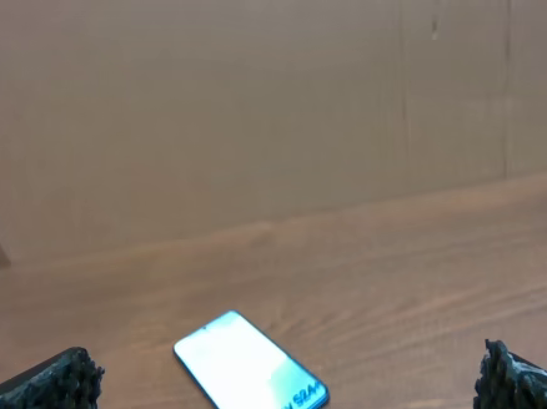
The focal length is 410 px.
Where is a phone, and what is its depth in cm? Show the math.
Location: (264, 392)
Opposite edges: (213, 403), (281, 349)
Size in pixels = sqrt((281 - 213)^2 + (403 - 349)^2) = 87 px
Real size ≈ 7.3 cm
Distance from the camera = focal length * real size / size in pixels = 410 * 7.3 / 87 = 34.4 cm
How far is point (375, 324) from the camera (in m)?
0.386
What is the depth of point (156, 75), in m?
0.562
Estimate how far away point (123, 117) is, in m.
0.586
